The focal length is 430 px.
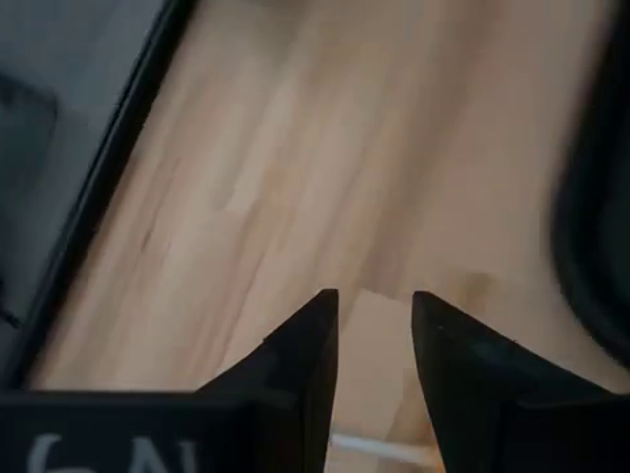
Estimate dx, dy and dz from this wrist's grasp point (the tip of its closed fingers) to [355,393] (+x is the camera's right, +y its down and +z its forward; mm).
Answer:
(3, 59, 105)

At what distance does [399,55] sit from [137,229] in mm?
230

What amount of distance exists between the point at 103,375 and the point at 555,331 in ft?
0.952

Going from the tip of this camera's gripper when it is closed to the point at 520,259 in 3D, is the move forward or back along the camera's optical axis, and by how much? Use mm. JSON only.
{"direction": "forward", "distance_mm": 84}

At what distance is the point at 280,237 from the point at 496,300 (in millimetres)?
132

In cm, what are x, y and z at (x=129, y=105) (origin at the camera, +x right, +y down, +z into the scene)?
(-16.1, -11.4, 38.1)

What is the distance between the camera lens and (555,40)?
0.217m

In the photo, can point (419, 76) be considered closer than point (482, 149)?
No

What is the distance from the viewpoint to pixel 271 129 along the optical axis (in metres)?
0.298

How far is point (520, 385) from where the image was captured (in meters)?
0.060

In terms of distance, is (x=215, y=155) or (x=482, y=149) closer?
(x=482, y=149)

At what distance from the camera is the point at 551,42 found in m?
0.217

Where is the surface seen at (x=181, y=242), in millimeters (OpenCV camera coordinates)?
(-94, 4, 308)

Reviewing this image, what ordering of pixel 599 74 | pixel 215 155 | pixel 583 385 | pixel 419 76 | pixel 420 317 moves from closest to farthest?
pixel 583 385 < pixel 420 317 < pixel 599 74 < pixel 419 76 < pixel 215 155

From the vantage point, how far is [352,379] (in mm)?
216

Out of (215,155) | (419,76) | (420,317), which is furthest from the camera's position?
(215,155)

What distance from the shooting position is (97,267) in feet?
1.135

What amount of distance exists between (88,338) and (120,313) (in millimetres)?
35

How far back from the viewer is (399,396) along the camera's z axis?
202 millimetres

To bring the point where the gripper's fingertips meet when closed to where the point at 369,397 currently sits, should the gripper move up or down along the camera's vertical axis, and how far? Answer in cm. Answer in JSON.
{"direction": "down", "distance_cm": 6.0}

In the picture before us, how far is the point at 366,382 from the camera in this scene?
0.694 ft

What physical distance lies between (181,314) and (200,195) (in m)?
0.086

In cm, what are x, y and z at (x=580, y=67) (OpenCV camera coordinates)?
(13.4, -8.5, 20.5)

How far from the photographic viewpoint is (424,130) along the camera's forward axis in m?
0.238

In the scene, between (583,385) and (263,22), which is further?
(263,22)

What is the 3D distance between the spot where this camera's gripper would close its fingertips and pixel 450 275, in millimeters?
110

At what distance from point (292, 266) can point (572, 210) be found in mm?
151
